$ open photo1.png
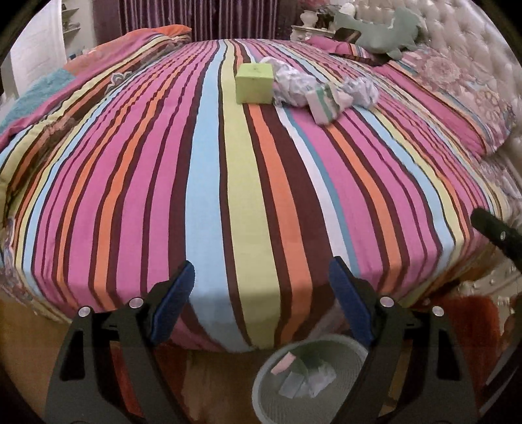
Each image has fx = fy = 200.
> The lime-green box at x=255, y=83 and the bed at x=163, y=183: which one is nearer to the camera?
The bed.
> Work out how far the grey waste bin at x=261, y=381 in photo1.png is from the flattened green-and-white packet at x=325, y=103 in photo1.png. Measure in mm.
Roughly 461mm.
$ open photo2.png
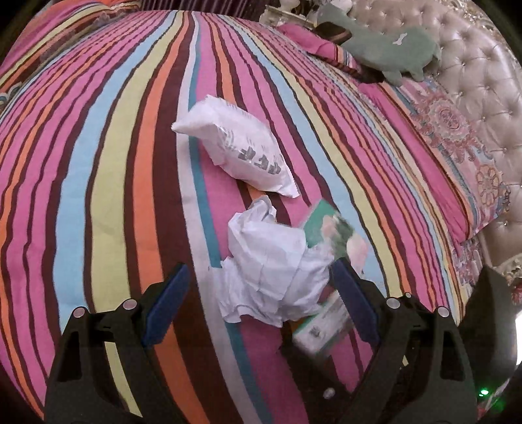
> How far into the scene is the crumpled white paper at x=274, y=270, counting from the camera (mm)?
Roughly 104mm.
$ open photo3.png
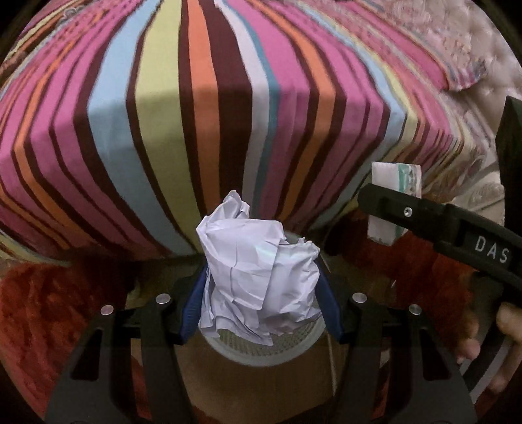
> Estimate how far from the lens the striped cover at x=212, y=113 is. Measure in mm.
Roughly 123mm.
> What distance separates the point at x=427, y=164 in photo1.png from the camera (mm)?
Roughly 230mm.
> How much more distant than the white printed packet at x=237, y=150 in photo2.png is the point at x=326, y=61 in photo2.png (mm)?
Roughly 491mm.
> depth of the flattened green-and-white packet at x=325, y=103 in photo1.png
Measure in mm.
Roughly 232mm.
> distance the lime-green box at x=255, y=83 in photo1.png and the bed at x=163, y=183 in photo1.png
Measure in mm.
Roughly 195mm.
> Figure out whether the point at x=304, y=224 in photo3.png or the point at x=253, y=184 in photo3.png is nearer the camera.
The point at x=253, y=184 in photo3.png.
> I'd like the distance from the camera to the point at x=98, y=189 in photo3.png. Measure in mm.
Roughly 135mm.
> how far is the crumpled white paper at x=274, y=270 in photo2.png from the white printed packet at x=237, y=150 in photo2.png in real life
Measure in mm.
Roughly 83mm.
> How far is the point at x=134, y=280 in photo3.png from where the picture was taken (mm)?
Roughly 439mm.
